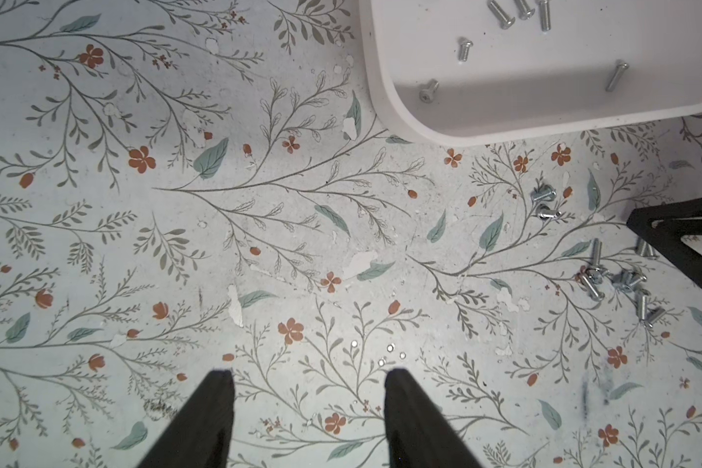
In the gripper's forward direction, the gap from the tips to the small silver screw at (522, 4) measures 9.0 inches.
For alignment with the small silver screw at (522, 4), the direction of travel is right.
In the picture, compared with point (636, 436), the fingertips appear higher.
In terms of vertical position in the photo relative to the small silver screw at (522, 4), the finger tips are further down.
